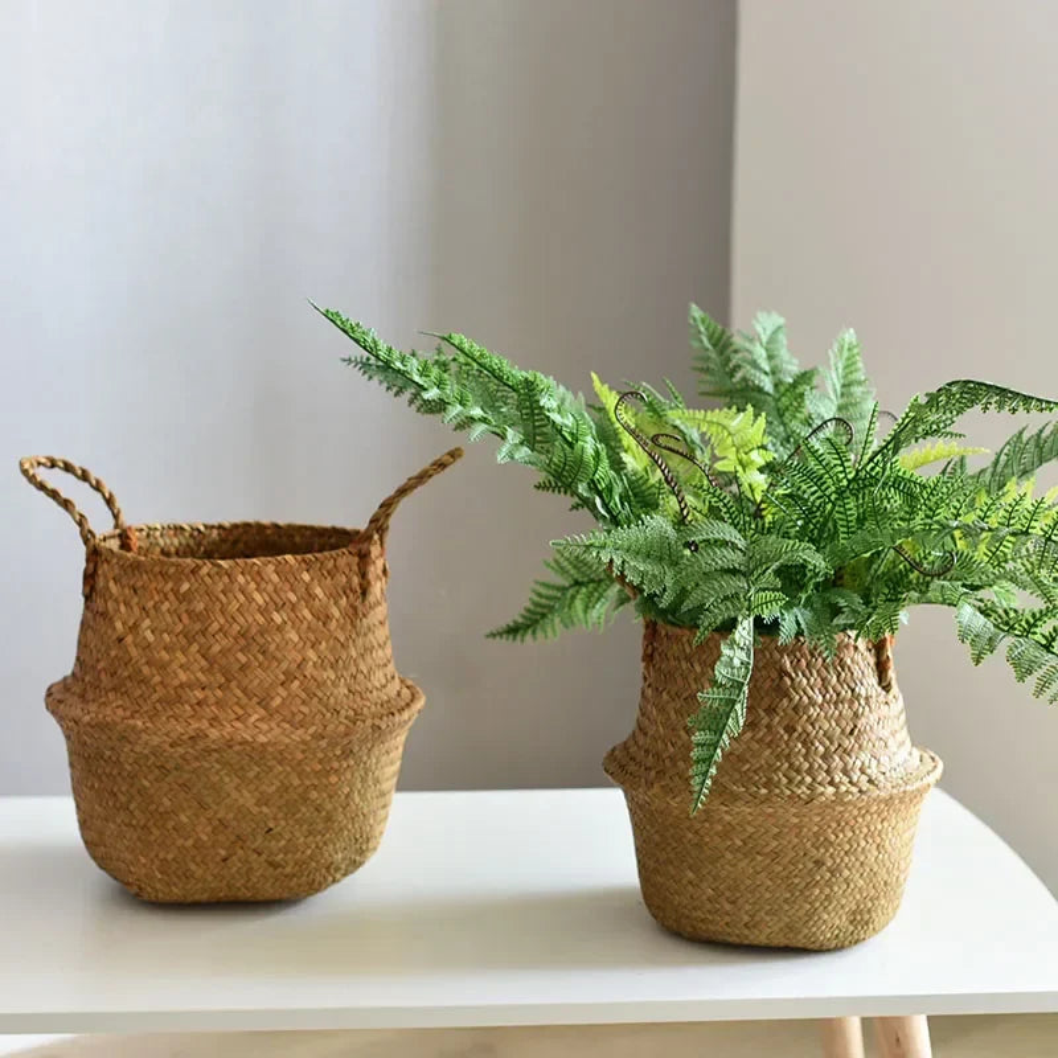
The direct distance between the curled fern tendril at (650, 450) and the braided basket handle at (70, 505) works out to 0.36 metres.
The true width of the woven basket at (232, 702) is 0.22 metres.
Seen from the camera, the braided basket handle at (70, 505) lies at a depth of 1.36 metres.
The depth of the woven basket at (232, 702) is 1.30 metres.
